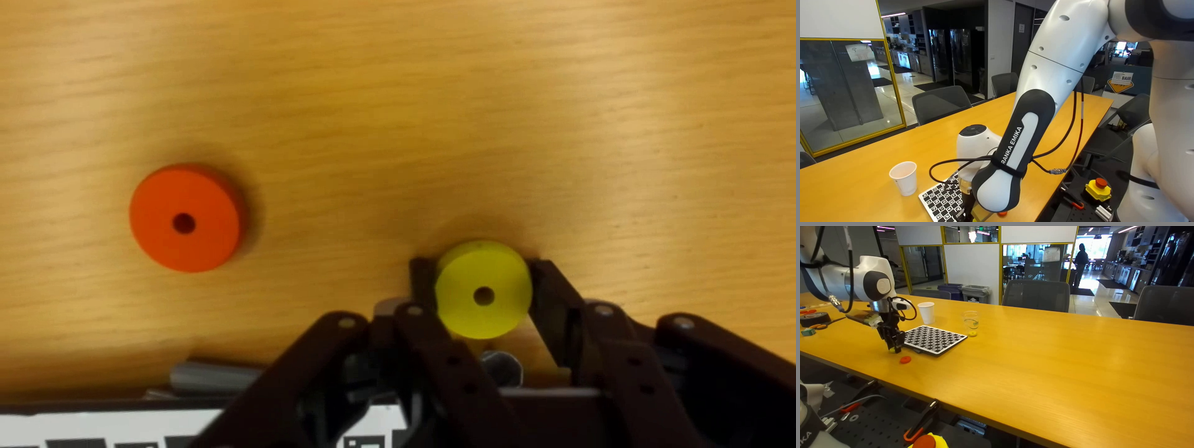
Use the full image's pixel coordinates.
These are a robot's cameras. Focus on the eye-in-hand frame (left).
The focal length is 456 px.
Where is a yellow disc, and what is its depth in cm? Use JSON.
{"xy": [484, 277], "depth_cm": 16.3}
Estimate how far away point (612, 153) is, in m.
0.16
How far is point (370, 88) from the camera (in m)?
0.15
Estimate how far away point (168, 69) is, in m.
0.15
